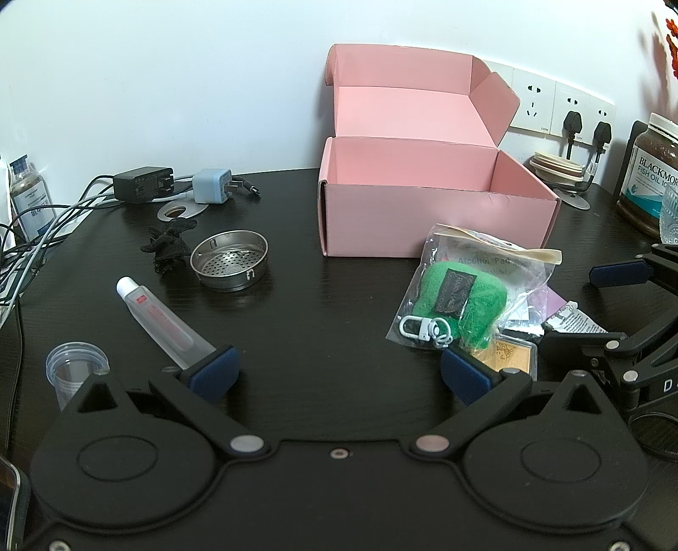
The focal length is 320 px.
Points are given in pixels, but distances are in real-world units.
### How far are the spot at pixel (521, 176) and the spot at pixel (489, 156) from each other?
2.2 in

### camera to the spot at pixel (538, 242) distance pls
8.3 in

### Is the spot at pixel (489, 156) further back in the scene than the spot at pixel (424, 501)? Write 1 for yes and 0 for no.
1

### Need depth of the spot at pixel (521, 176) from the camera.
9.3 in

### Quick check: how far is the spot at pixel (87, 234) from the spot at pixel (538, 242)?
17.4 in

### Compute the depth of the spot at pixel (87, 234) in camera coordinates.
10.5 in

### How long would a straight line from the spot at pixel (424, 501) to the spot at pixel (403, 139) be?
11.6 in

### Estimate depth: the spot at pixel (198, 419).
2.5 in

